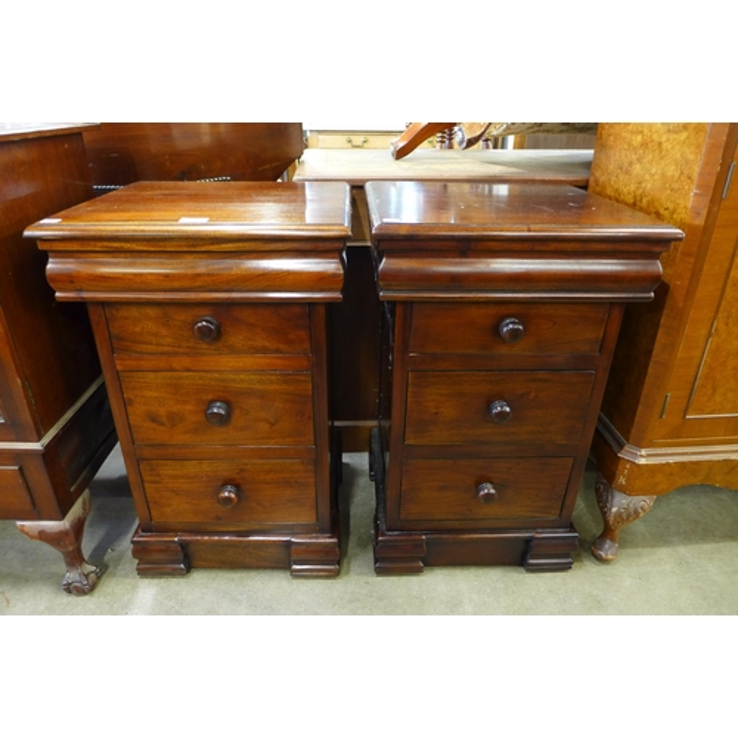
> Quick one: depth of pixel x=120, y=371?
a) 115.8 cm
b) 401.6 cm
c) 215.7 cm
a) 115.8 cm
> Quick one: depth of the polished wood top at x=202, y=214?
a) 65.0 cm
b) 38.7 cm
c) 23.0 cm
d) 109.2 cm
d) 109.2 cm
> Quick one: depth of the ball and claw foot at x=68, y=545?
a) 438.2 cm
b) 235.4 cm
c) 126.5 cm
c) 126.5 cm
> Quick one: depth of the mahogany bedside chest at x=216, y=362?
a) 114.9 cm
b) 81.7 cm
a) 114.9 cm
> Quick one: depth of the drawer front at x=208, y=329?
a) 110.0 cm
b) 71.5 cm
a) 110.0 cm
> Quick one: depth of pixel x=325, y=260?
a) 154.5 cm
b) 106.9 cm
b) 106.9 cm
